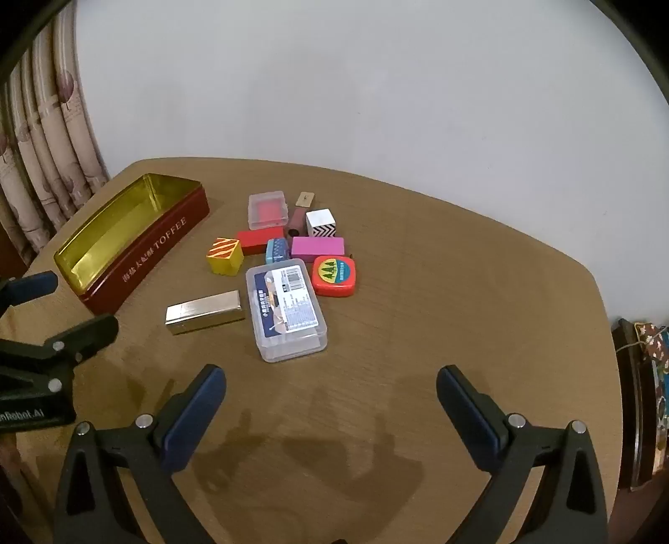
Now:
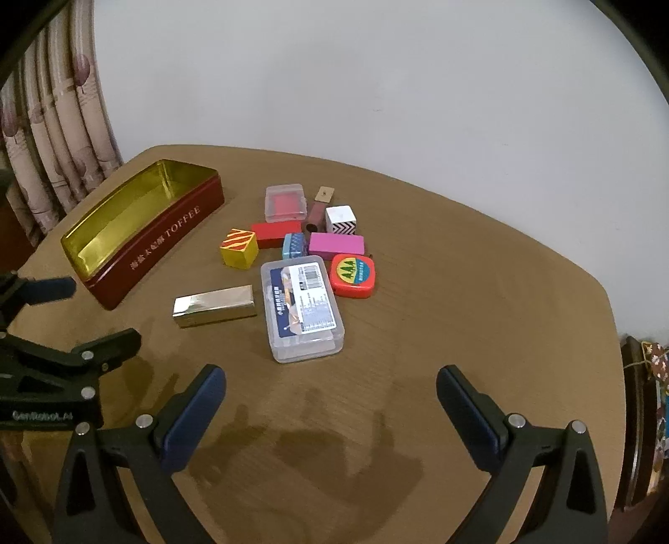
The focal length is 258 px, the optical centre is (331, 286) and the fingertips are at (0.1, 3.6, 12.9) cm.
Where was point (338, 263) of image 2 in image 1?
[319, 265]
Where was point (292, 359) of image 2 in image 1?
[280, 358]
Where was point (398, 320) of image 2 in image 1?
[388, 316]
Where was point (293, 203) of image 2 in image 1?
[275, 210]
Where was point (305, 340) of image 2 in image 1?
[290, 338]
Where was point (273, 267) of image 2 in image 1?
[257, 271]
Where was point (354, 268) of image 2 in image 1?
[335, 269]
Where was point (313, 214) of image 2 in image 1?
[294, 220]
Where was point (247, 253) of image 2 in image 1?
[233, 260]
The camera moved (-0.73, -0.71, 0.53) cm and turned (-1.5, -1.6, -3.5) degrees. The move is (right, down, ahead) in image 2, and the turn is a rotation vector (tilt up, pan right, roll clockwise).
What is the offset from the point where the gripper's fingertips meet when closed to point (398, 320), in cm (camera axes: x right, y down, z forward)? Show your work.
Same point in image 1: (388, 316)
Lens distortion: small
With the camera's turn undone = (388, 316) rotated by (1.5, 1.6, 3.5) degrees = (394, 313)
Shift in y = 313 - 320 = -7 px, too small to triangulate
Depth by eye ~ 25.0 cm
Right of the camera ~ 6.7 cm
Down from the camera ~ 3.4 cm
From the fingertips = (right, down, depth) - fingertips = (6.7, 3.4, 25.0) - (0.1, 3.6, 12.9) = (6.6, -0.2, 12.1) cm
Between the fingers? no
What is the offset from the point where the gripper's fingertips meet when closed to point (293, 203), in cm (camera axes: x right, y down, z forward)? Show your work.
Same point in image 1: (275, 210)
Lens distortion: small
With the camera's turn undone = (275, 210) rotated by (1.5, 1.6, 3.5) degrees = (287, 200)
Shift in x = 287 - 293 = -6 px, too small to triangulate
Depth by eye ~ 31.9 cm
Right of the camera ~ -4.9 cm
Down from the camera ~ -10.7 cm
From the fingertips = (right, down, depth) - fingertips = (-4.9, -10.7, 31.9) - (0.1, 3.6, 12.9) = (-5.0, -14.3, 19.0) cm
Between the fingers? no
